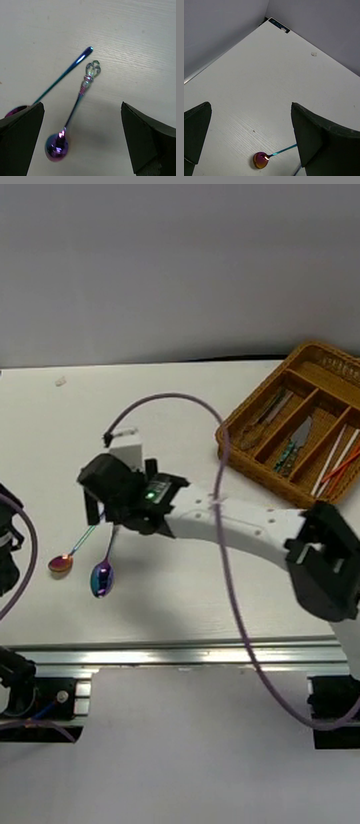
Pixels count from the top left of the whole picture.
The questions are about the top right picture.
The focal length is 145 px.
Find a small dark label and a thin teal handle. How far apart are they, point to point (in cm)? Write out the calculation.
Small dark label: pixel (279, 26), depth ≈ 67.5 cm
Thin teal handle: pixel (284, 150), depth ≈ 40.9 cm
Gap in the image plane ≈ 47.0 cm
Depth gap = 67.5 - 40.9 = 26.6 cm
Distance = √(gap in the image plane² + depth gap²) = √(47.0² + 26.6²) = 54.0 cm
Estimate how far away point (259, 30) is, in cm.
63.3
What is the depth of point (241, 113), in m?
0.44
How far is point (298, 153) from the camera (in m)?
0.41
